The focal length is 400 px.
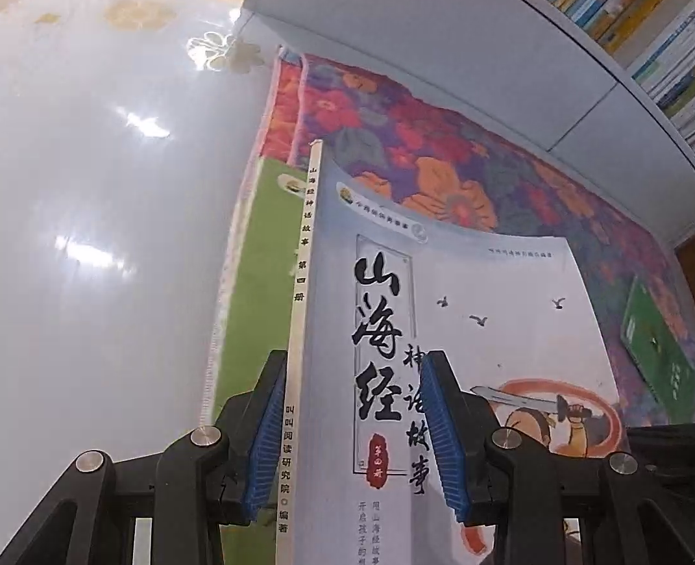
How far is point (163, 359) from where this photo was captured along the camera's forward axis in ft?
0.60

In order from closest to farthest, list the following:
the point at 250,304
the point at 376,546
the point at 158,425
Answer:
the point at 376,546 → the point at 250,304 → the point at 158,425

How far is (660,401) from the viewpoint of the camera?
36.1 centimetres

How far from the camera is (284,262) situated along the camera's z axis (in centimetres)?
15.3

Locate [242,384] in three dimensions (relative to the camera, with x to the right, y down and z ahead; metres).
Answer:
(-0.035, 0.034, 0.126)

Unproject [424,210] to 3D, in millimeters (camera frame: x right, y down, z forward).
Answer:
(62, -58, 313)

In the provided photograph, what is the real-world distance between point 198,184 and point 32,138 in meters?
0.13

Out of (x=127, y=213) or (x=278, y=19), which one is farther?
(x=278, y=19)

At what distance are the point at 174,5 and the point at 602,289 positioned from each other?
59.4cm

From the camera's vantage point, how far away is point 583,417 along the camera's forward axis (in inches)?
5.94

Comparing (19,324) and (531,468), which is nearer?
(531,468)

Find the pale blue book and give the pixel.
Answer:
(465, 346)

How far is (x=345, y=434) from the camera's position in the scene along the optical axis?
11.2 cm

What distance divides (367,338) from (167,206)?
0.537ft

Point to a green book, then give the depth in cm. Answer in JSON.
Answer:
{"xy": [657, 346], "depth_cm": 40.7}

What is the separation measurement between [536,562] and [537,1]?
0.53m

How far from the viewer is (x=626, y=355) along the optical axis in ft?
1.20

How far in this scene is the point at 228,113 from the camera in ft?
0.94

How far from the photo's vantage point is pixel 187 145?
0.835ft
